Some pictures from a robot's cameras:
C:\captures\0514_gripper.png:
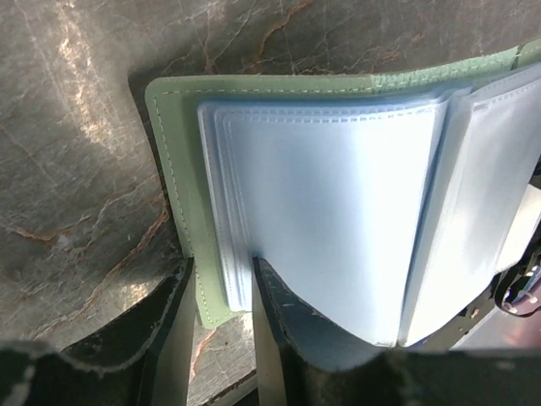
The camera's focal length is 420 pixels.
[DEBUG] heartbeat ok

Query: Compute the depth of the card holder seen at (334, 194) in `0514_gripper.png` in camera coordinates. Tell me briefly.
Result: Close to 4.7 in.
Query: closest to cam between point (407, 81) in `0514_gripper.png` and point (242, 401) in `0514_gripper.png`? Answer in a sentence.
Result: Point (407, 81) in `0514_gripper.png` is in front.
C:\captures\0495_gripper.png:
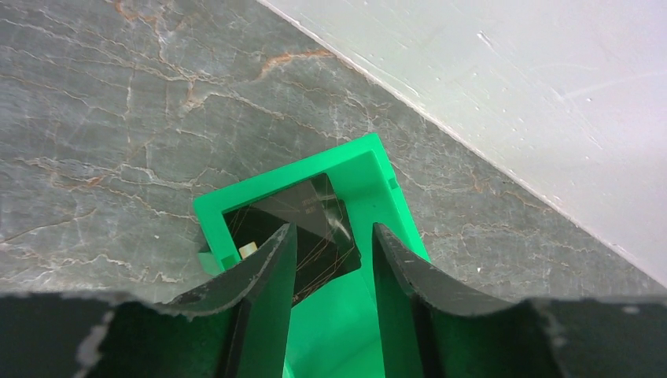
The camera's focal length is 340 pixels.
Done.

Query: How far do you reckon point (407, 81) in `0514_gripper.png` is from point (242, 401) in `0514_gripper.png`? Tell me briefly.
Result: About 7.3 in apart.
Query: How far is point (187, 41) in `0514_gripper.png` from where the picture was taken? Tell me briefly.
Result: Roughly 4.6 in from the viewpoint.
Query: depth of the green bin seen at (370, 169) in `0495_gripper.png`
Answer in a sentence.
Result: Its depth is about 8.7 in.
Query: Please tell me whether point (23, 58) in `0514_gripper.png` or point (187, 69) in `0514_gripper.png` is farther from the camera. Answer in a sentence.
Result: Point (187, 69) in `0514_gripper.png`, it's more distant.
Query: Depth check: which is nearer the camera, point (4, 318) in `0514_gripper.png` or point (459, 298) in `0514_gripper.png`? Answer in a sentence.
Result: The nearer one is point (4, 318) in `0514_gripper.png`.
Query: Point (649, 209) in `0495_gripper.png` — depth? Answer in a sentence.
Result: Its depth is about 15.4 in.
